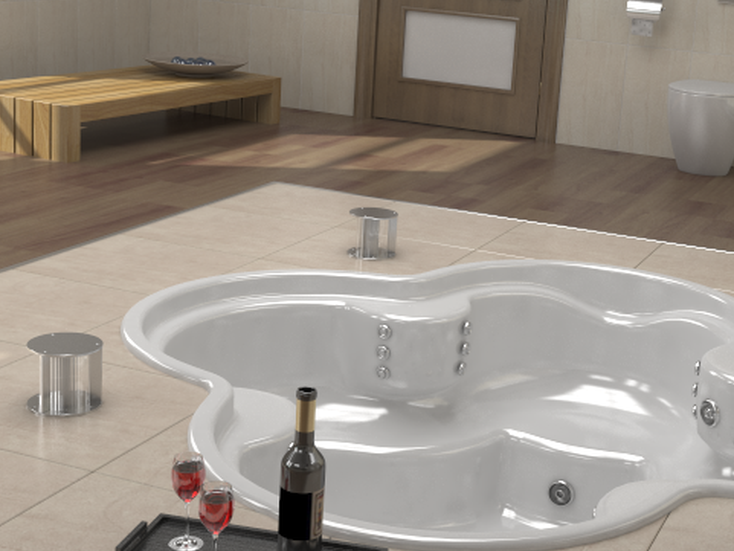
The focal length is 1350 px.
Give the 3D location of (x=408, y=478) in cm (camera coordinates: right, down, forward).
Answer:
(12, 56, 375)

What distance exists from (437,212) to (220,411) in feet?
6.88

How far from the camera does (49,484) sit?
8.18ft

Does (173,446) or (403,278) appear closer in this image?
(173,446)

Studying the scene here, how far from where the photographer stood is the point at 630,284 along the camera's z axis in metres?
4.09

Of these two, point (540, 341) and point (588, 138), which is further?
point (588, 138)

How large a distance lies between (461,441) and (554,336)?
526 millimetres

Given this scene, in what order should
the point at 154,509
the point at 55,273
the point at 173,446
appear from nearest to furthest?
1. the point at 154,509
2. the point at 173,446
3. the point at 55,273

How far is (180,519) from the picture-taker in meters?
2.34

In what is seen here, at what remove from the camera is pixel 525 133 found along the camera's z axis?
255 inches

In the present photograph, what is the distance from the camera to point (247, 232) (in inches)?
172

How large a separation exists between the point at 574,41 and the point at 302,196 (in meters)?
1.96

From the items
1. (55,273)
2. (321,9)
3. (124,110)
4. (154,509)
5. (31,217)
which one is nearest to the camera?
(154,509)

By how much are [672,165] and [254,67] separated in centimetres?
227

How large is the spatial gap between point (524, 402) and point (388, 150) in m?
2.12

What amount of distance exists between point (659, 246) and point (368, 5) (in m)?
2.67

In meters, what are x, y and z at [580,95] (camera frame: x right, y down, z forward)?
(1.01, -0.85, 6.30)

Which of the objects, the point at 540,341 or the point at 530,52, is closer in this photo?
the point at 540,341

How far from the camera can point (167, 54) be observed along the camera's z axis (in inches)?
255

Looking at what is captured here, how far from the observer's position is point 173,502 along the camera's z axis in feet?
8.01

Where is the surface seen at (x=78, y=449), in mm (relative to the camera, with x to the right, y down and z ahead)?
(-546, 330, 2651)

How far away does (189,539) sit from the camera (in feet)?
7.46

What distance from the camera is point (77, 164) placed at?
5275 millimetres
